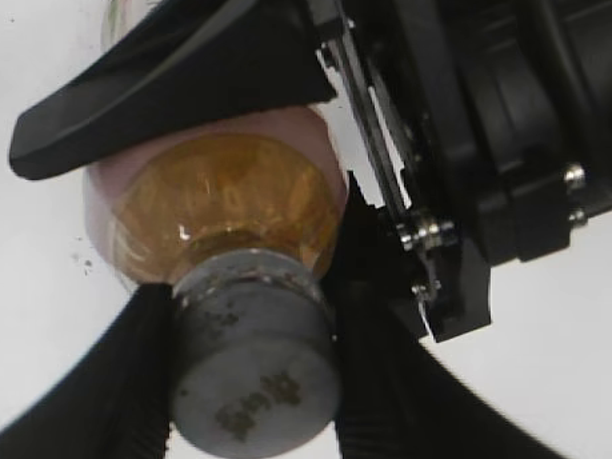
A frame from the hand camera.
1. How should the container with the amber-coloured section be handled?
It should be held firmly but gently, without excessive squeezing.
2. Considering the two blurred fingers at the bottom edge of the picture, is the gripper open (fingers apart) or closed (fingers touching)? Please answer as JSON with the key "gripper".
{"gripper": "open"}
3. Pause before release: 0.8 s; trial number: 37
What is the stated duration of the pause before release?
The stated pause before release is 0.8 s.
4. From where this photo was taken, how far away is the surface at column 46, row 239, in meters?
From where the picture was taken, the surface at column 46, row 239 is about 0.330 m away.
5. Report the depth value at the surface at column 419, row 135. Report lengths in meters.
The surface at column 419, row 135 lies at roughly 0.130 m from the camera.
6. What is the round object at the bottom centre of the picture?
A grey-white cap
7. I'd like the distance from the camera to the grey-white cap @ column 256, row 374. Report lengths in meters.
The grey-white cap @ column 256, row 374 is at a depth of 0.099 m.
